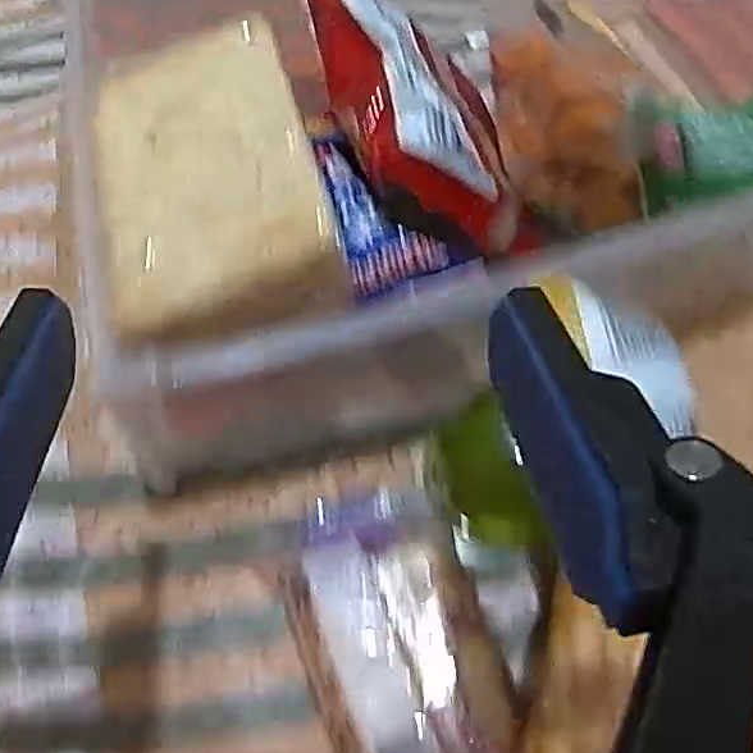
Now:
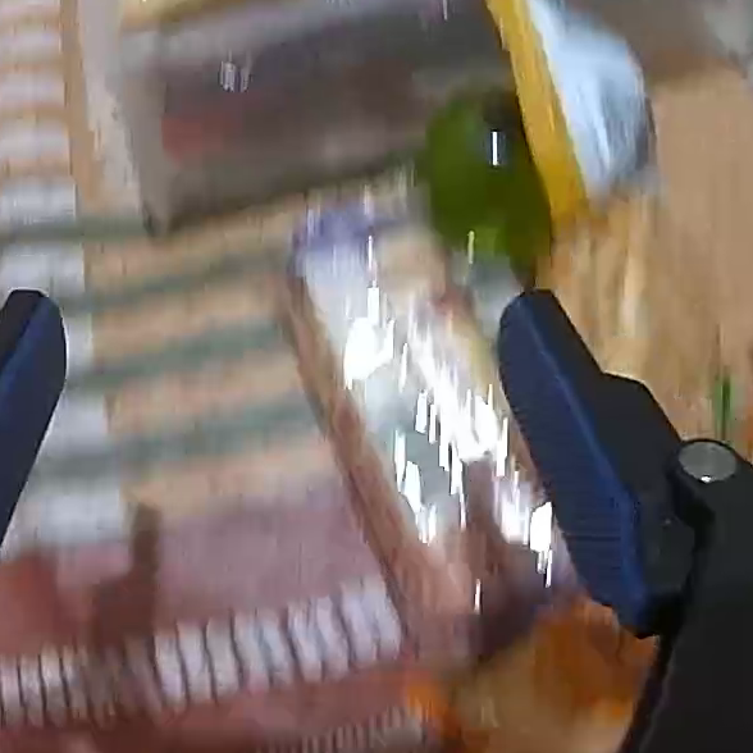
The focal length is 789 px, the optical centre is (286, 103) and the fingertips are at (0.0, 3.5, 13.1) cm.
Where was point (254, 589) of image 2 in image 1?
out of view
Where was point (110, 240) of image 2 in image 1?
[105, 504]
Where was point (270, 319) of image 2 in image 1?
[272, 605]
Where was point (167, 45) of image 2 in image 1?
[171, 371]
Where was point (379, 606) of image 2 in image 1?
out of view
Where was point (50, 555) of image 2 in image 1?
out of view
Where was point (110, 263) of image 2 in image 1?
[104, 527]
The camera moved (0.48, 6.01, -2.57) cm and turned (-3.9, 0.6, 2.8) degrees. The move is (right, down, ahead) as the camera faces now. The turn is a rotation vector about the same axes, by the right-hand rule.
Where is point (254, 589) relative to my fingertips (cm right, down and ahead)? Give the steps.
In image 1: out of view, so can't triangulate
Depth ~ 16.1 cm
Right of the camera ~ -0.8 cm
Down from the camera ~ 11.5 cm
From the fingertips = (right, down, depth) - fingertips = (-0.8, 11.5, 16.1) - (0.0, 3.5, 13.1) = (-0.8, 8.0, 3.0) cm
Would closing now pinch that exact spot? no
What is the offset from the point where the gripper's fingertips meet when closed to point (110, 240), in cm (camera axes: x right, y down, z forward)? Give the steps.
In image 1: (105, 504)
Lens distortion: too large to triangulate
Depth ~ 23.2 cm
Right of the camera = (x - centre x) * depth / focal length = (110 - 286) * 23.2 / 789 = -5.2 cm
Down from the camera = (y - centre y) * depth / focal length = (240 - 103) * 23.2 / 789 = 4.0 cm
From the fingertips = (right, down, depth) - fingertips = (-5.2, 4.0, 23.2) - (0.0, 3.5, 13.1) = (-5.2, 0.5, 10.1) cm
Would closing now pinch that exact spot? no
